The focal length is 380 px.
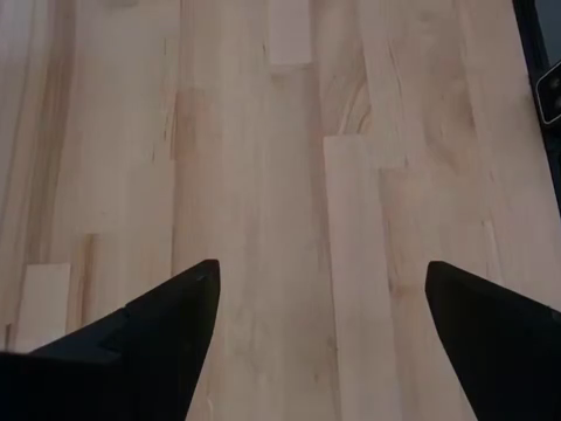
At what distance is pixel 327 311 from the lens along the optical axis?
31.1 cm

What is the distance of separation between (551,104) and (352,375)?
283 millimetres

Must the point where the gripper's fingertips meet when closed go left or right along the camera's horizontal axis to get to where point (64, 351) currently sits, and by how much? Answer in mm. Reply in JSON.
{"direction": "left", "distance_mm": 47}

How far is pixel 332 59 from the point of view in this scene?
14.55 inches

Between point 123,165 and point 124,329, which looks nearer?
point 124,329

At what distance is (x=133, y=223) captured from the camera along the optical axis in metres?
0.346

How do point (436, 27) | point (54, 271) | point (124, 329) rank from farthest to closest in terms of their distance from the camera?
1. point (436, 27)
2. point (54, 271)
3. point (124, 329)

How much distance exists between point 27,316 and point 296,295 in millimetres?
236

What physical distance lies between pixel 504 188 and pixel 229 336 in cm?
26.8

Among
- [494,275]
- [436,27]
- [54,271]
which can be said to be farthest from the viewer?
[436,27]

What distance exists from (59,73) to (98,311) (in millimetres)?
247

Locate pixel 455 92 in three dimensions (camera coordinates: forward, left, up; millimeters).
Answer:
(349, -164, 110)

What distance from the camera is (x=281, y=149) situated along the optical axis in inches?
13.80

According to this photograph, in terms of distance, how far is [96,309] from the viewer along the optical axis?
0.329m

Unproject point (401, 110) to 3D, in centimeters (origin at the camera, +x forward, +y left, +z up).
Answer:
(35.0, -11.3, 9.3)

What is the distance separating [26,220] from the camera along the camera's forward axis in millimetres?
356

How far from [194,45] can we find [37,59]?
16.7cm

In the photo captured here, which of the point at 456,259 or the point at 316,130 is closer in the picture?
the point at 456,259

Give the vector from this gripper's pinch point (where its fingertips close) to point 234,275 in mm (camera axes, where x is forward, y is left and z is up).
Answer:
(217, 53, -36)

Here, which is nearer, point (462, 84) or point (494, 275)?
point (494, 275)

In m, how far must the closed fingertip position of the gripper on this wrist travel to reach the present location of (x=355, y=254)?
0.218

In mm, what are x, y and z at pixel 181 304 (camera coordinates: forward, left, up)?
(79, 20, -20)

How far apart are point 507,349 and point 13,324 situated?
0.387m

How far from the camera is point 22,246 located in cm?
35.0

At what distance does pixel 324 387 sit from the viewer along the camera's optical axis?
0.974 feet

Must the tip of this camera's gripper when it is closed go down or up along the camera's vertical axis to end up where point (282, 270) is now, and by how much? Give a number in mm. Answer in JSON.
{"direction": "down", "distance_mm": 31}

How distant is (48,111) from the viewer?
15.09 inches
